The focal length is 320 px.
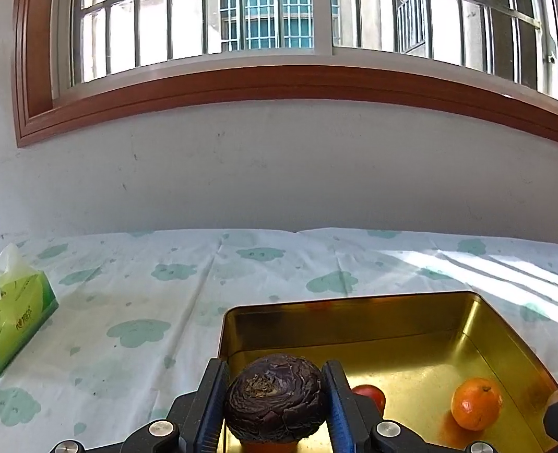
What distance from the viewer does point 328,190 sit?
0.630 meters

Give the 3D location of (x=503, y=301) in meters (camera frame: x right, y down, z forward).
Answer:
(0.284, 0.080, 0.325)

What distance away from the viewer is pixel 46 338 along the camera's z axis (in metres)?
0.271

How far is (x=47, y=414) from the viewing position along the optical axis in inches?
7.07

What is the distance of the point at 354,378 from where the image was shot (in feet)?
0.758

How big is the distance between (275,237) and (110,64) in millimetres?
754

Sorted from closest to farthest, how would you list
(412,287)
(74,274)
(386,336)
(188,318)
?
(386,336)
(188,318)
(412,287)
(74,274)

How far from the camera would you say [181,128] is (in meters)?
0.609

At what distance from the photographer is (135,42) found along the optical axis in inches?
29.38

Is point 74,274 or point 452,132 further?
point 452,132

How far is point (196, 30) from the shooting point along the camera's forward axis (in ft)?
2.410

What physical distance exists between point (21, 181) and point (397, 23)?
1070 mm

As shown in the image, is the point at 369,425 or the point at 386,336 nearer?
the point at 369,425

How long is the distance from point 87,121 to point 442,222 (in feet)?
2.629

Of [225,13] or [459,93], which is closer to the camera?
[459,93]

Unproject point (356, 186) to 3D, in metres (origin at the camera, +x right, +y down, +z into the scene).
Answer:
(0.153, -0.083, 0.623)

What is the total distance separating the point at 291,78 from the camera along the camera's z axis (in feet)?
1.826

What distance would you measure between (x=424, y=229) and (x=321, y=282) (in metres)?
0.375

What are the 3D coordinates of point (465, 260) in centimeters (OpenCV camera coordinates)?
(28.2, 4.1, 42.6)

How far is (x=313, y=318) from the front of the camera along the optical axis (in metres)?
0.256

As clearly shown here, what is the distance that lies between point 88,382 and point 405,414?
264 millimetres

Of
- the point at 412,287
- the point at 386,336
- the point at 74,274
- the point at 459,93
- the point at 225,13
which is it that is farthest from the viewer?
the point at 225,13

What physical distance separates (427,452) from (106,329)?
0.325 m
